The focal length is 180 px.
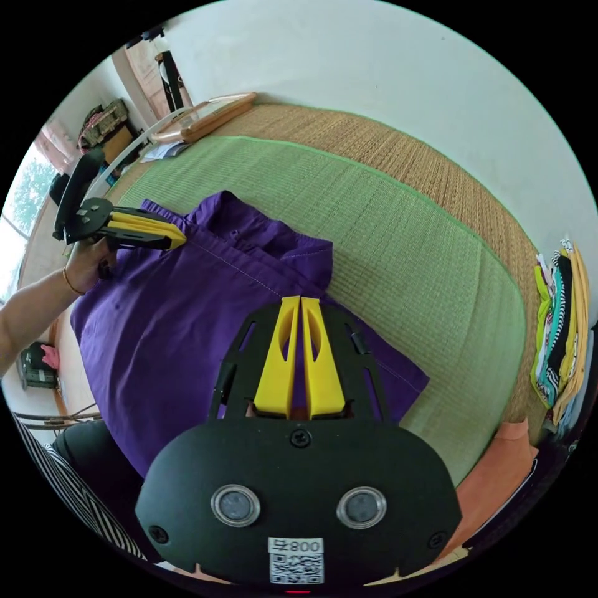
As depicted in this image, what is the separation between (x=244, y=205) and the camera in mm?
318

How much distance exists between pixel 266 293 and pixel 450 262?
14.23 inches

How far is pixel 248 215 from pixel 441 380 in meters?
0.47

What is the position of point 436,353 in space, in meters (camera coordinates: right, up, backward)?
(0.228, -0.083, -0.243)

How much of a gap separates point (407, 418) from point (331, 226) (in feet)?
1.19

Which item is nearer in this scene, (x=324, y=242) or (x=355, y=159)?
(x=324, y=242)

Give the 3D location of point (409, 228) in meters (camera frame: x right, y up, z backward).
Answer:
(0.218, 0.155, -0.301)

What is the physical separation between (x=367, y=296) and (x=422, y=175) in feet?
1.34

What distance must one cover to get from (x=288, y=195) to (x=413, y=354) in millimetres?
386

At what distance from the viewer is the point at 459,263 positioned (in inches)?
10.90

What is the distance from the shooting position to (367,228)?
1.005 ft

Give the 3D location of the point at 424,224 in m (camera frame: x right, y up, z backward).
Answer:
(0.261, 0.171, -0.302)

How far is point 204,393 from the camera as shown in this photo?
226mm

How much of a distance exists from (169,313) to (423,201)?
58.4 cm

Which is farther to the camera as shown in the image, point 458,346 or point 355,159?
point 355,159

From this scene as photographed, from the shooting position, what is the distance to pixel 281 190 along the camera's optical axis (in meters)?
0.34

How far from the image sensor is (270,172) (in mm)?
359

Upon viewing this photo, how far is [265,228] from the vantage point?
0.984ft

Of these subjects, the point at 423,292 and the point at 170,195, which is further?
the point at 170,195

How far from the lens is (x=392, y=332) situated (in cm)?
26.0

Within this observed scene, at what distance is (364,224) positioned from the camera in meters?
0.31
